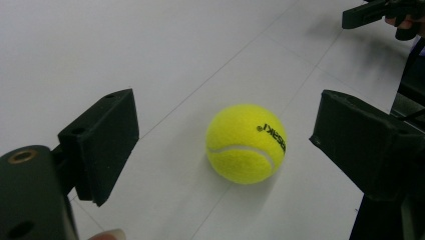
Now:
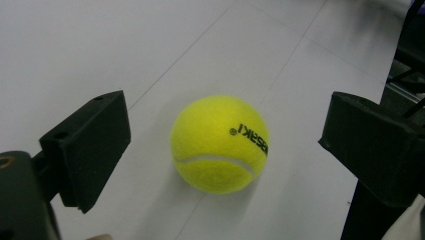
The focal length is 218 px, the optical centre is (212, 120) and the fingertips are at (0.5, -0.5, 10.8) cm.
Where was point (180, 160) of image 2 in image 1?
[215, 150]
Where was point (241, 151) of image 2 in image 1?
[265, 144]
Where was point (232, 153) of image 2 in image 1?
[258, 145]
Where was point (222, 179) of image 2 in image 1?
[248, 166]
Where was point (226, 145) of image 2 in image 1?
[253, 138]
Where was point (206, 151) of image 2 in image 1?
[238, 142]
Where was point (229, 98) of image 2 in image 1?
[255, 105]
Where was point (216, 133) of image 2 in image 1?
[246, 128]
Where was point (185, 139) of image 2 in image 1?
[221, 133]
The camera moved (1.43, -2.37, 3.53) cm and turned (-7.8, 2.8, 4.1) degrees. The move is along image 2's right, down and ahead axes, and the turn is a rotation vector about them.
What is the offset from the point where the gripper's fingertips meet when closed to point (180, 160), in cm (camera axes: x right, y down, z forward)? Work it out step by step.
Match in image 1: (215, 150)
Lens distortion: small
Without the rotation = (215, 150) rotated by (7.8, -2.8, -4.1) degrees = (205, 120)
Shift in y = 120 - 160 = -40 px
Pixels from centre = 120 - 120 = 0 px
Depth = (focal length × move down - pixels from centre × move ahead) / shift = (218 × (-2.37) - 0 × 3.53) / (-40) = (-516.66 - 0) / (-40) = -516.66 / (-40) = 12.9 cm
Right of the camera = (x - centre x) × depth / focal length = (180 - 212) × 12.9 / 218 = -1.9 cm
Down from the camera = (y - centre y) × depth / focal length = (160 - 120) × 12.9 / 218 = 2.4 cm
From the fingertips = (right, down, depth) - fingertips = (-1.9, 2.4, 12.9) - (0.5, -0.5, 10.8) = (-2.4, 2.9, 2.1) cm
Would the fingertips close on that exact spot? no
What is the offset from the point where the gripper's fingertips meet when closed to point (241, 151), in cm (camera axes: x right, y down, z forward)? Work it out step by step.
Match in image 1: (265, 144)
Lens distortion: small
Without the rotation = (265, 144) rotated by (7.8, -2.8, -4.1) degrees = (254, 111)
Shift in y = 111 - 151 = -40 px
Pixels from centre = 111 - 120 = -9 px
Depth = (focal length × move down - pixels from centre × move ahead) / shift = (218 × (-2.37) - (-9) × 3.53) / (-40) = (-516.66 - (-31.77)) / (-40) = -484.89 / (-40) = 12.1 cm
Right of the camera = (x - centre x) × depth / focal length = (241 - 212) × 12.1 / 218 = 1.6 cm
Down from the camera = (y - centre y) × depth / focal length = (151 - 120) × 12.1 / 218 = 1.7 cm
From the fingertips = (right, down, depth) - fingertips = (1.6, 1.7, 12.1) - (0.5, -0.5, 10.8) = (1.1, 2.2, 1.3) cm
Would the fingertips close on that exact spot? no
